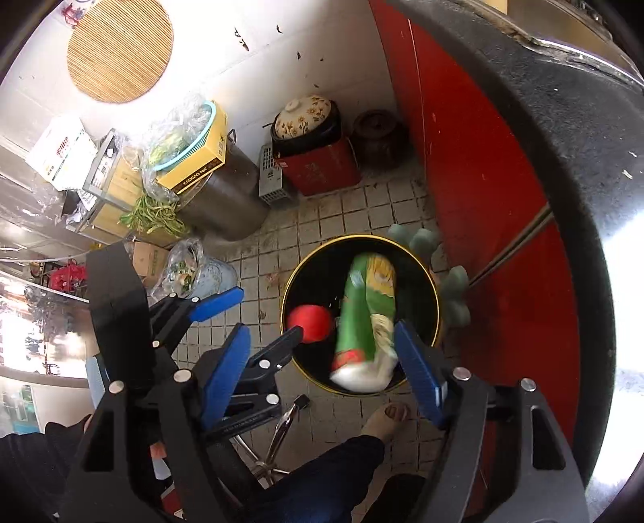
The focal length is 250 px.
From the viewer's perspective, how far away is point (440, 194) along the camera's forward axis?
1.850 feet

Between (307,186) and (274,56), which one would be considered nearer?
(274,56)

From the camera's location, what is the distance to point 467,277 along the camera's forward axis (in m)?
0.342

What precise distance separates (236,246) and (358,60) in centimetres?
95.4

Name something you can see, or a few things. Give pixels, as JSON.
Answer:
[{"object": "green bag", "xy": [366, 318]}]

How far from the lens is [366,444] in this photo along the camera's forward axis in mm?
555

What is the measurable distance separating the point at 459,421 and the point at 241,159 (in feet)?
3.389

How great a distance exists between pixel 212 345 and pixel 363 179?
1.005 metres

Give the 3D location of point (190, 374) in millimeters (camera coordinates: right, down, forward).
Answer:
(-47, 39, 72)

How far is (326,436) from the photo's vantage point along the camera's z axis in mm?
752

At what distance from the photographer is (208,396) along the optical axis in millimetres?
68

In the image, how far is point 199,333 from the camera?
107.9 centimetres

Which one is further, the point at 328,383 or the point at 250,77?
the point at 250,77

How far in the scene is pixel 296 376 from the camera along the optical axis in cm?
85.4

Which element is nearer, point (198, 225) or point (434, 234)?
point (434, 234)

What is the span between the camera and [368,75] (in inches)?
27.33

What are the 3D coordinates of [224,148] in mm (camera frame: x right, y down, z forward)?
(-337, -392, 726)

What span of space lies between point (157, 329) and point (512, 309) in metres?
0.374
